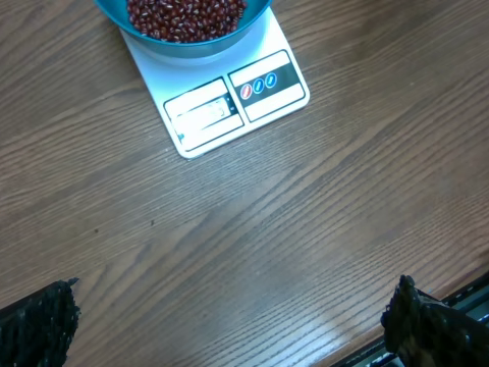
The Euclidean distance from the gripper fingertips to the white scale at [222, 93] is 28 cm.
